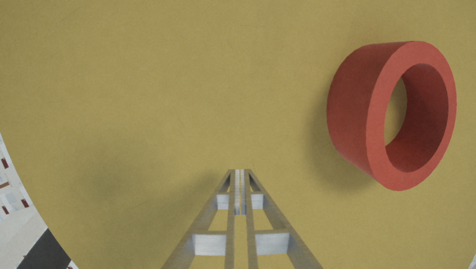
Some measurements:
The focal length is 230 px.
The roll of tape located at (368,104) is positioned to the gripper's right.
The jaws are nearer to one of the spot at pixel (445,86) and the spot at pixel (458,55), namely the spot at pixel (445,86).
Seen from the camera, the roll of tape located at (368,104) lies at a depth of 113 millimetres.
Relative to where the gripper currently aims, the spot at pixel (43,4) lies 146 millimetres left and 120 millimetres up.
